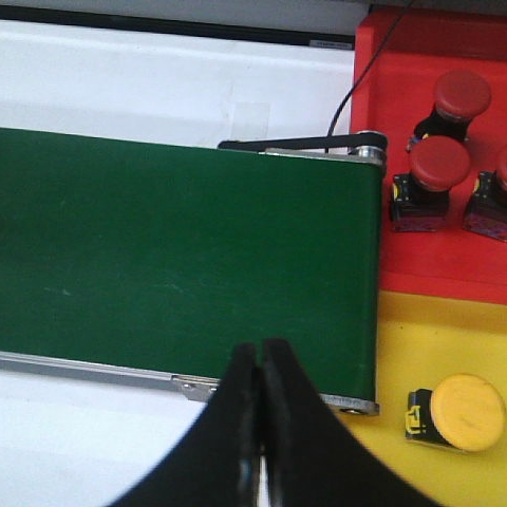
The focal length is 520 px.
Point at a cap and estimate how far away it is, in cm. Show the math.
Pixel: (467, 406)
Opposite edges: (467, 374), (467, 450)
Size in the image = 450 - 374 = 76 px
Physical size ≈ 3.7 cm
Depth = focal length × physical size / size in the image = 520 × 3.7 / 76 = 25.3 cm
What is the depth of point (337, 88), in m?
0.454
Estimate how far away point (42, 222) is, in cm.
32.4
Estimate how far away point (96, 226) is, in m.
0.323
